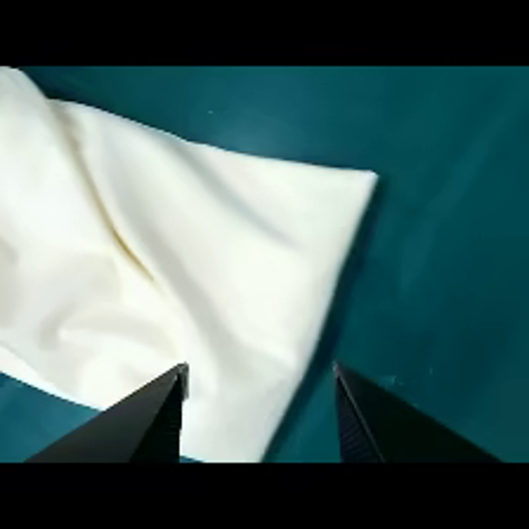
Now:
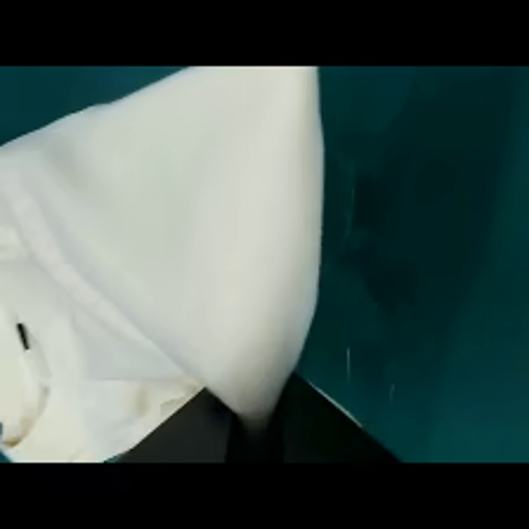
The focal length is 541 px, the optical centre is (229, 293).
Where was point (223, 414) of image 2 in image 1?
on the gripper
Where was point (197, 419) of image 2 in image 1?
on the gripper
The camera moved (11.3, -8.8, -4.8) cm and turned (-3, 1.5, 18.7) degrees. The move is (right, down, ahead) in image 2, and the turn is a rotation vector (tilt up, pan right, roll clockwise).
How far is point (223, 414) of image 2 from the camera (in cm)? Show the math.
Same point in image 1: it moves with the camera, so can't triangulate
Estimated depth ≈ 12.8 cm
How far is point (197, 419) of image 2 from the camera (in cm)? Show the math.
Same point in image 1: it moves with the camera, so can't triangulate
Estimated depth ≈ 12.4 cm
